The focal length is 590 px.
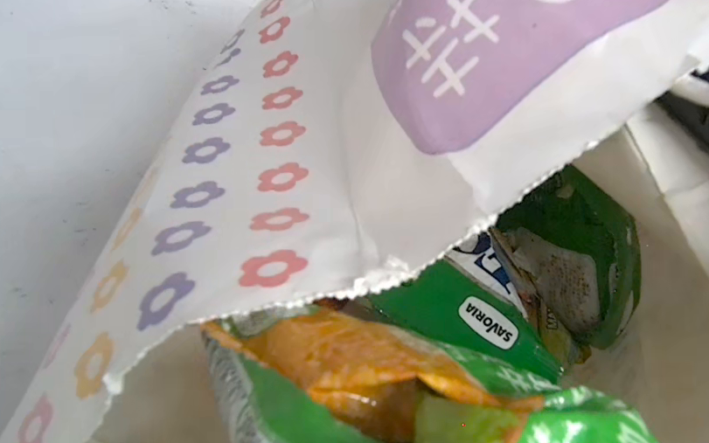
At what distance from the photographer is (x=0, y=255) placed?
0.897ft

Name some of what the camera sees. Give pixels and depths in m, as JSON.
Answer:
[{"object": "orange packet", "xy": [360, 366], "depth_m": 0.100}]

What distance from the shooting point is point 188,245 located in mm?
130

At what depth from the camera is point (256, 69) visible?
7.91 inches

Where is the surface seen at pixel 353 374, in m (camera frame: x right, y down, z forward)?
(0.000, 0.024, 0.098)

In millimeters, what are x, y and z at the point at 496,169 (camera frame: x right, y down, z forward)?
(29, -10, 117)

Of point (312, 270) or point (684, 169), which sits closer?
point (312, 270)

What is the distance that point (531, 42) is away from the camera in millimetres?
128

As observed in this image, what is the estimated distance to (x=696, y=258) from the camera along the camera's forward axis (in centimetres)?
14.8

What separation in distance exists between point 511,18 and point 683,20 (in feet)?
0.121

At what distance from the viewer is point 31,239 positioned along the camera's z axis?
0.283m

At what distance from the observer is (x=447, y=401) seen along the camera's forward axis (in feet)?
0.291

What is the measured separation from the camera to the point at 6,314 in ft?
0.843

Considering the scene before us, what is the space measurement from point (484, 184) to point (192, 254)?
60 millimetres

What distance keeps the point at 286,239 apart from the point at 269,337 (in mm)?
18

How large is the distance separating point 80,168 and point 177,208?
19.6cm
